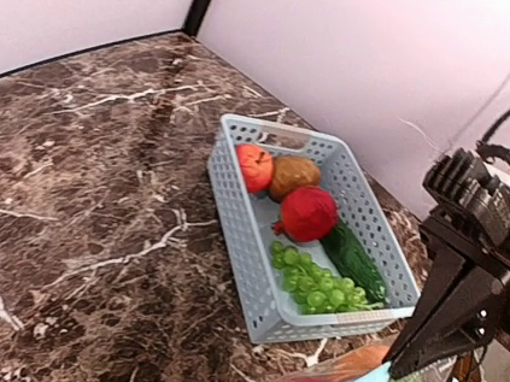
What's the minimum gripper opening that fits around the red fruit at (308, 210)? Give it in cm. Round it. 7 cm
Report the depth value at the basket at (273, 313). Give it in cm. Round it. 39 cm
